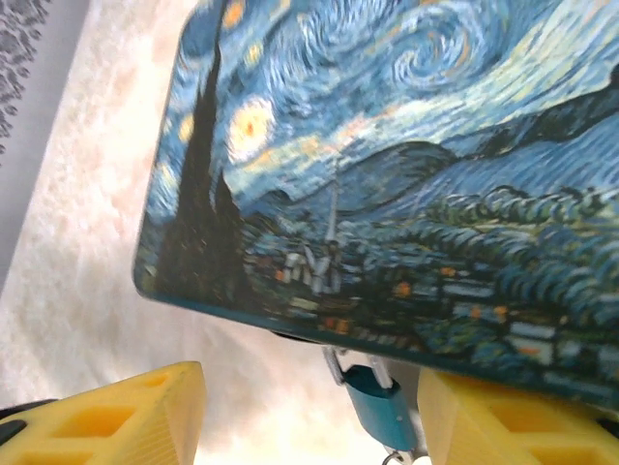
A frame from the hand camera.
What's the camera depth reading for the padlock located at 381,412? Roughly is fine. Looks like 13 cm.
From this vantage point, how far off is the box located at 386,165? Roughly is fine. Approximately 9 cm.
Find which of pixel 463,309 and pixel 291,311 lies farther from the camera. pixel 291,311
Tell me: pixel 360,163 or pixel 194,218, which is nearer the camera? Looks like pixel 360,163.
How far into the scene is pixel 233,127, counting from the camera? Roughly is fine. Maybe 13 cm.
